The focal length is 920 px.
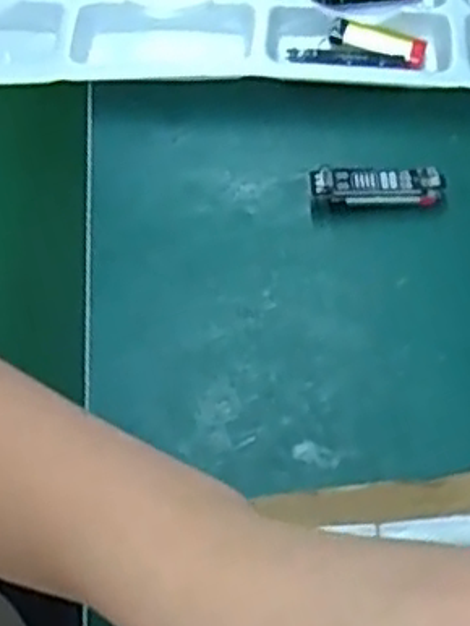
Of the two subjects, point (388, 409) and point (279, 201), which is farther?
point (279, 201)

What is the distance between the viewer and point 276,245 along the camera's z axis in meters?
0.474

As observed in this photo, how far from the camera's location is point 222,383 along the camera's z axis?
44.2 cm

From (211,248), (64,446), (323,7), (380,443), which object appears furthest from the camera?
(323,7)

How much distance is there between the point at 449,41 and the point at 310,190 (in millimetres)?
120

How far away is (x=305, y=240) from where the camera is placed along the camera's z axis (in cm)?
47.5

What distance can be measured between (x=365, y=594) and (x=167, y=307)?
0.230 meters

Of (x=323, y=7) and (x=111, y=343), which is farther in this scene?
(x=323, y=7)

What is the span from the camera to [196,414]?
435mm

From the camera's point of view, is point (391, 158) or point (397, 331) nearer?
point (397, 331)

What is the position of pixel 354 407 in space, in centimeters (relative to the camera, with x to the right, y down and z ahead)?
(5.5, 4.2, 43.6)

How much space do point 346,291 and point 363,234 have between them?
34mm

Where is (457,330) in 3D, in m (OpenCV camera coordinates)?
(0.107, 0.007, 0.447)

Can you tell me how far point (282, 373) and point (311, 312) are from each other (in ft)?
0.116

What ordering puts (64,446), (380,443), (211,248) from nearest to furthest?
1. (64,446)
2. (380,443)
3. (211,248)

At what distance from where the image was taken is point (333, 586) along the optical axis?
0.257 m

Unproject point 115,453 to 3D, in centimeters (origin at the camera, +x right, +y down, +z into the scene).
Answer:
(-3.8, 4.4, 30.7)

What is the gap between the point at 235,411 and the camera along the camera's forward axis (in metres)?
0.436

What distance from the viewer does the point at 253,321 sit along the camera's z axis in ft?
1.500

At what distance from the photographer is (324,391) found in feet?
1.448

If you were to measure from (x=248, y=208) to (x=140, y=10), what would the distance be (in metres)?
0.148

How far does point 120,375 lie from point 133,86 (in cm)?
16.4

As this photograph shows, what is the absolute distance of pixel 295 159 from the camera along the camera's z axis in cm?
49.5
